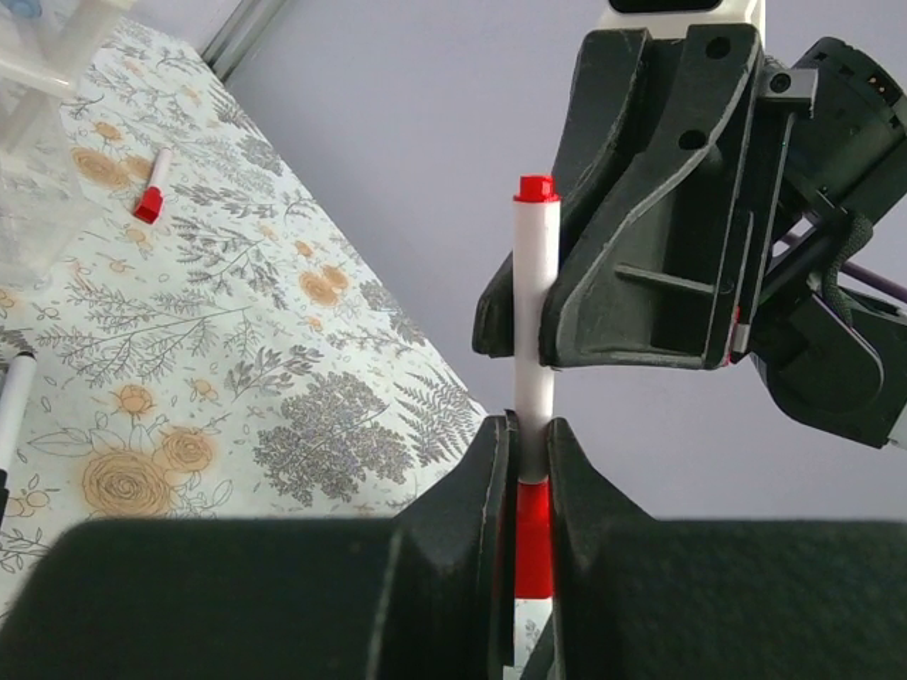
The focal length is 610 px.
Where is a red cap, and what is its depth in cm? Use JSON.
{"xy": [533, 517], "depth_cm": 14.7}
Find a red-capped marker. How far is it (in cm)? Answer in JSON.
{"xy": [153, 197], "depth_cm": 44.5}
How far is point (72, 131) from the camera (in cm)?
44.0
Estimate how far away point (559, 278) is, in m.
0.135
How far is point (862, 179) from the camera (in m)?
0.251
